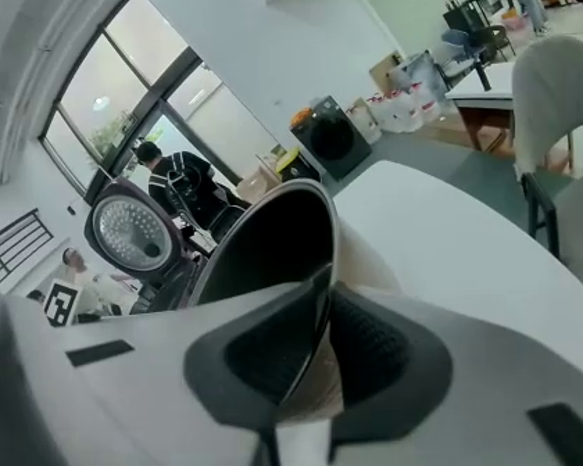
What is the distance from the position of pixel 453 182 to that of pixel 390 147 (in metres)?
1.06

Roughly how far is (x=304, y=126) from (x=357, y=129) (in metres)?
0.61

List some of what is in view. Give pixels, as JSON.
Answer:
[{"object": "pot", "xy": [265, 242]}]

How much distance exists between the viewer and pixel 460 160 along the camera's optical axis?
1158mm

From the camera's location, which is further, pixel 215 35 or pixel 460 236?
pixel 215 35

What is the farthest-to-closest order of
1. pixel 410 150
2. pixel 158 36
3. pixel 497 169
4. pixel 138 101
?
pixel 138 101 → pixel 158 36 → pixel 410 150 → pixel 497 169

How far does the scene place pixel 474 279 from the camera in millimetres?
197

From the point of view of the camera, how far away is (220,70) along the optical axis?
2300 millimetres

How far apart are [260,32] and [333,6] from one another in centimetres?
111.3

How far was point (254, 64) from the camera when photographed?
2255mm

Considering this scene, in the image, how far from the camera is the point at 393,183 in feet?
1.38

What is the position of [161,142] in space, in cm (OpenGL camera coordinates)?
(-216.7, 135.3, -299.8)

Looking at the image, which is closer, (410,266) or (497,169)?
(410,266)

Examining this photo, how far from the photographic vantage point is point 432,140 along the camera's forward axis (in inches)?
60.68

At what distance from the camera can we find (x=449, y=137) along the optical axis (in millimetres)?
1385

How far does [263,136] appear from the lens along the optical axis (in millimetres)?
3018

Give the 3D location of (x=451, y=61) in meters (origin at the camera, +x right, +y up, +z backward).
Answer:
(2.162, 2.263, -1.702)

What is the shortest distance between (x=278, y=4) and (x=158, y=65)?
200.3 cm
